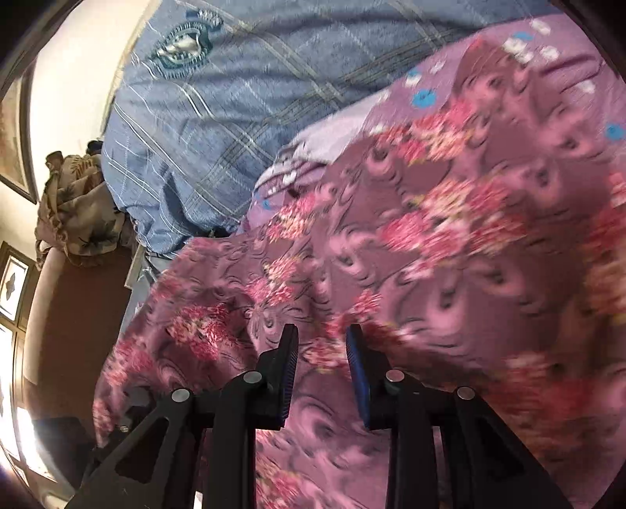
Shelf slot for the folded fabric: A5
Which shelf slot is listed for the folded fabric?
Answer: The folded fabric goes in shelf slot A5.
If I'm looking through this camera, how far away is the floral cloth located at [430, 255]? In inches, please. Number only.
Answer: 4.4
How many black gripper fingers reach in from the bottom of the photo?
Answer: There are two black gripper fingers.
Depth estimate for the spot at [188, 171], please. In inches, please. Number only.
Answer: 14.4
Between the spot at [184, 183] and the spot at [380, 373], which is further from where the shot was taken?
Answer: spot at [184, 183]
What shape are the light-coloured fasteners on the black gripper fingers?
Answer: Small and round
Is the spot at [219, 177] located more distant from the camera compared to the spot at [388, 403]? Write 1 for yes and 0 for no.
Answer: 1
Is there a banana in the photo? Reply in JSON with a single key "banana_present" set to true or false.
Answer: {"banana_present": false}
